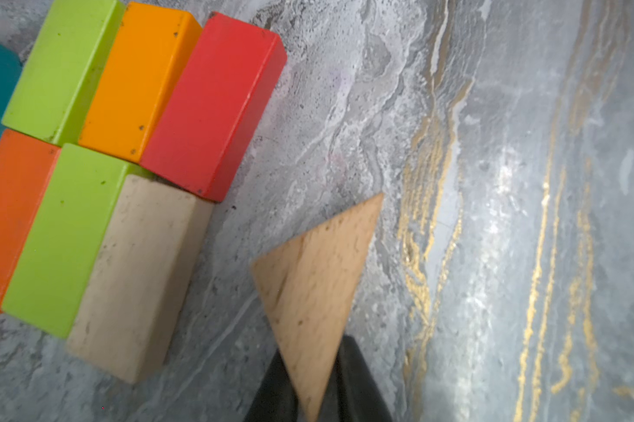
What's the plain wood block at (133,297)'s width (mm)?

Just about 31mm.

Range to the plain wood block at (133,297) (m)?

Depth: 0.095m.

